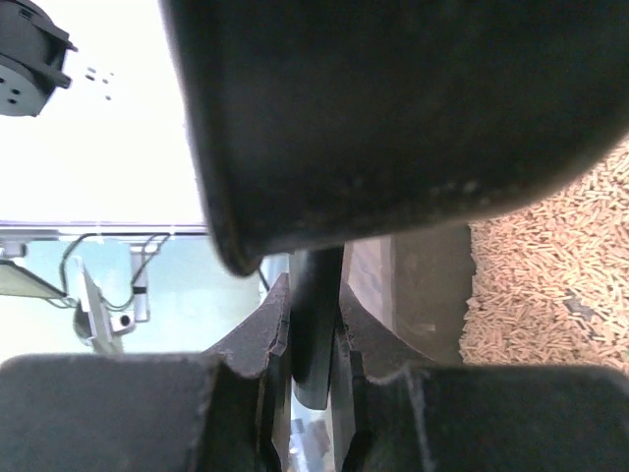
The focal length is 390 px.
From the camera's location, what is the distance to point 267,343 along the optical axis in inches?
3.34

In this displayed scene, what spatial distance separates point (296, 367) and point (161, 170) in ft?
2.607

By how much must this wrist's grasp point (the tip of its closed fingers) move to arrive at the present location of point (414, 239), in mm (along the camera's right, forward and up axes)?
(59, 77, 15)

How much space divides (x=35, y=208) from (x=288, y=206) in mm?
917

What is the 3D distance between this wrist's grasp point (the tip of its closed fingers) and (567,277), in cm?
12.0

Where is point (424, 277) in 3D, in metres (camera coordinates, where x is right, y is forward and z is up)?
(0.063, 0.228, -0.025)

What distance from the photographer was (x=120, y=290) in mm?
889

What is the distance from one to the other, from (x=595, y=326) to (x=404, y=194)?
0.152m

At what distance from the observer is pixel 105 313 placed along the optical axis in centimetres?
87.2

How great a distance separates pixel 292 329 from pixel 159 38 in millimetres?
768

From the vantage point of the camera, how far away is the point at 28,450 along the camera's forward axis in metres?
0.029

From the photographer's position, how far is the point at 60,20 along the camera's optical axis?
2.129 feet

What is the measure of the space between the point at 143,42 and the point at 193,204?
33.3 cm

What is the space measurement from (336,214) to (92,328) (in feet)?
2.547

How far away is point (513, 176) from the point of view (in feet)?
0.198

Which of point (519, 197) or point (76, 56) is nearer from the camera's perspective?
point (519, 197)

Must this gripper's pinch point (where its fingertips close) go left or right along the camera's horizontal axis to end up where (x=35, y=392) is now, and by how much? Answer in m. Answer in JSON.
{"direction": "left", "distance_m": 0.022}

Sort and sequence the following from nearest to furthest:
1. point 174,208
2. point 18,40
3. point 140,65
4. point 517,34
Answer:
1. point 517,34
2. point 18,40
3. point 140,65
4. point 174,208

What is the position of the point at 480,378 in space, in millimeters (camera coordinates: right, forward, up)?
(14, 34, -13)

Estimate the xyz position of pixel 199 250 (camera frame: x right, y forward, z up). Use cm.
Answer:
(-28.3, 91.7, -3.4)

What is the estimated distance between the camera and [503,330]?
204 millimetres

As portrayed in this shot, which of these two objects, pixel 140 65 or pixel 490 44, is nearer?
pixel 490 44

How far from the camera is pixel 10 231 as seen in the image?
77.0cm

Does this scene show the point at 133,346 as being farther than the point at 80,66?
Yes

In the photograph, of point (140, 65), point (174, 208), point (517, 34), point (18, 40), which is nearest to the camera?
point (517, 34)

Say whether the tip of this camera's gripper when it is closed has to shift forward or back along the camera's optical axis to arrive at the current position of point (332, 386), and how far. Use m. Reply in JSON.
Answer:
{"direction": "back", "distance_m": 0.044}

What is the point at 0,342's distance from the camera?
37.00 inches
